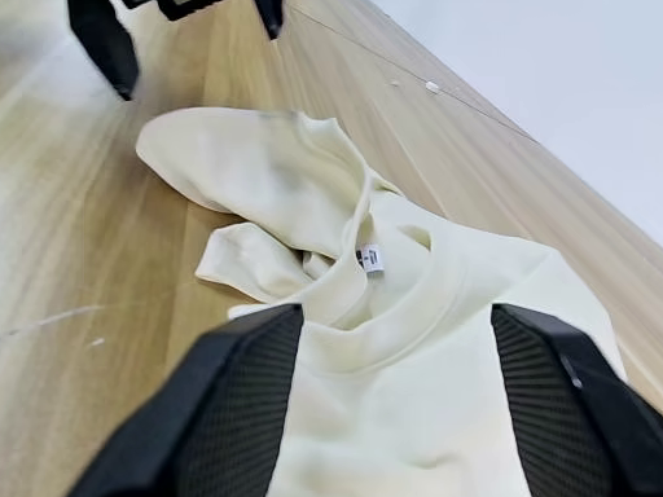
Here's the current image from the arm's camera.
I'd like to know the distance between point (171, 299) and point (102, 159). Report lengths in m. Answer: Somewhere around 0.109 m.
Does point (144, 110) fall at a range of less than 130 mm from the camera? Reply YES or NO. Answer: NO
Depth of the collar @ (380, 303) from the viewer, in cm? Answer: 19.1 cm.
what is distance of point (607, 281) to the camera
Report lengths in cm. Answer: About 38.6 cm.
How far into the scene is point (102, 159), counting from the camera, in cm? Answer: The camera is 23.8 cm from point (102, 159).
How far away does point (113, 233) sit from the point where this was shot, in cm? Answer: Around 19.7 cm.
